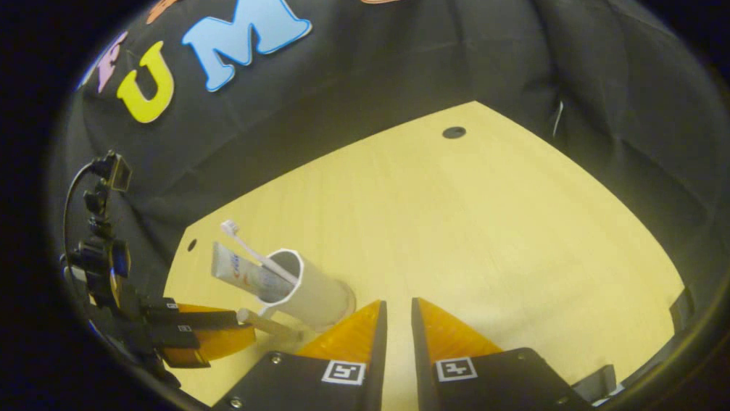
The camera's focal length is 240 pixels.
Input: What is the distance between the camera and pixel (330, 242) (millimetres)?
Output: Looks like 394 mm.
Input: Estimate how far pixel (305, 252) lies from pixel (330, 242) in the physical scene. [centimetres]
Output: 5.3 cm or so.
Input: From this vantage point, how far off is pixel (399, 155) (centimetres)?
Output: It's roughly 52.3 cm from the lens.
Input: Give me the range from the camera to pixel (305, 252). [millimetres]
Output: Roughly 400 mm from the viewpoint.
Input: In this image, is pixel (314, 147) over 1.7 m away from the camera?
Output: no
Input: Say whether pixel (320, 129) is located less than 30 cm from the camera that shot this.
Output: no
